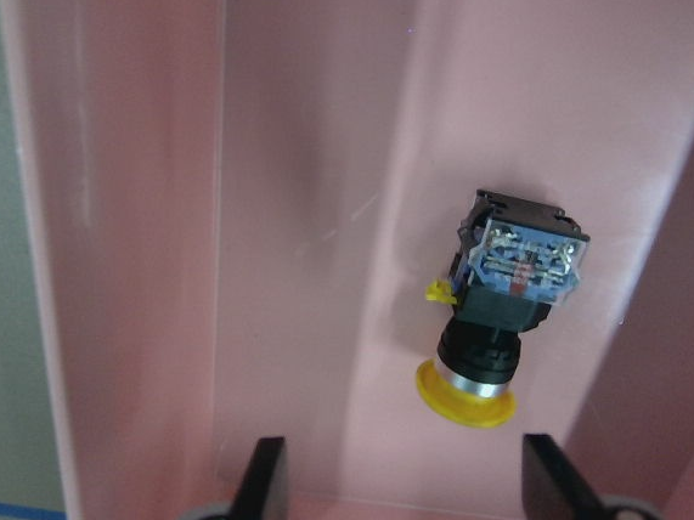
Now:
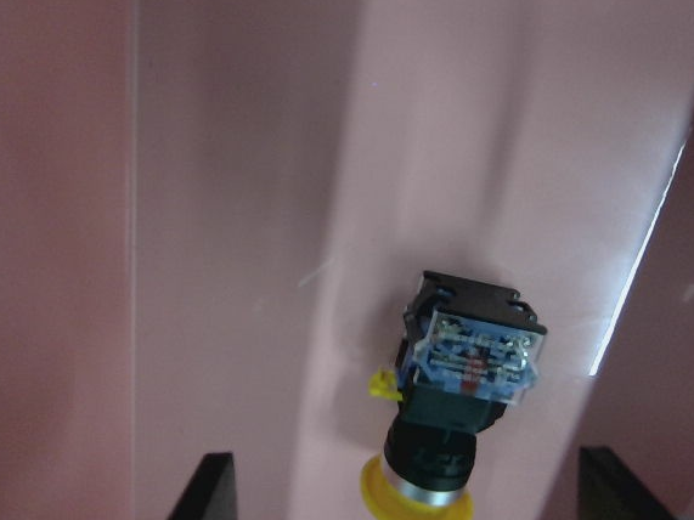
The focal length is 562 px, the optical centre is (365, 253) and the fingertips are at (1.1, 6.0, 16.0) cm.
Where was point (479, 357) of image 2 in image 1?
[527, 262]
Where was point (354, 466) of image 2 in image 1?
[409, 368]
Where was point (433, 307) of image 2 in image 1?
[487, 218]
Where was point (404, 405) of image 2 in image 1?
[458, 306]
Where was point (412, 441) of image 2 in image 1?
[465, 339]
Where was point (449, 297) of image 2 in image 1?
[501, 209]
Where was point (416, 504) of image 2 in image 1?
[466, 395]
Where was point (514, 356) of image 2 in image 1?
[559, 261]
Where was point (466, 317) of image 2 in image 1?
[517, 225]
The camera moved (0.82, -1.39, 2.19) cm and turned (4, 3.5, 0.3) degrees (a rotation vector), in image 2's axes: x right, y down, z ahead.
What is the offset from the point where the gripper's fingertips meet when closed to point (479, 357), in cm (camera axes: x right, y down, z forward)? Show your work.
Same point in image 1: (527, 262)
Lens distortion: small
With the camera's turn undone = (527, 262) rotated by (-4, -3.5, -0.3) degrees = (491, 300)
Shift in y = 300 − 357 = -57 px
Pixels from centre = 300 − 253 = 47 px
Depth = (focal length × move down − pixels from centre × move ahead) / shift = (562 × (-1.39) − 47 × 2.19) / (-57) = (-781.18 − 102.93) / (-57) = -884.11 / (-57) = 15.5 cm
Right of the camera = (x − centre x) × depth / focal length = (479 − 365) × 15.5 / 562 = 3.1 cm
Down from the camera = (y − centre y) × depth / focal length = (357 − 253) × 15.5 / 562 = 2.9 cm
Offset = (right, down, depth) − fingertips = (3.1, 2.9, 15.5) − (1.1, 6.0, 16.0) = (2.0, -3.1, -0.5) cm
Would closing now pinch that exact spot? no
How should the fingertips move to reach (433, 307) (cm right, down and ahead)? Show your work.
Same point in image 1: (487, 218)
Lens distortion: small
With the camera's turn undone = (487, 218) rotated by (-4, -3.5, -0.3) degrees = (451, 257)
Shift in y = 257 − 307 = -50 px
Pixels from centre = 257 − 253 = 4 px
Depth = (focal length × move down − pixels from centre × move ahead) / shift = (562 × (-1.39) − 4 × 2.19) / (-50) = (-781.18 − 8.76) / (-50) = -789.94 / (-50) = 15.8 cm
Right of the camera = (x − centre x) × depth / focal length = (433 − 365) × 15.8 / 562 = 1.9 cm
Down from the camera = (y − centre y) × depth / focal length = (307 − 253) × 15.8 / 562 = 1.5 cm
Offset = (right, down, depth) − fingertips = (1.9, 1.5, 15.8) − (1.1, 6.0, 16.0) = (0.8, -4.5, -0.2) cm
Would closing now pinch that exact spot? no
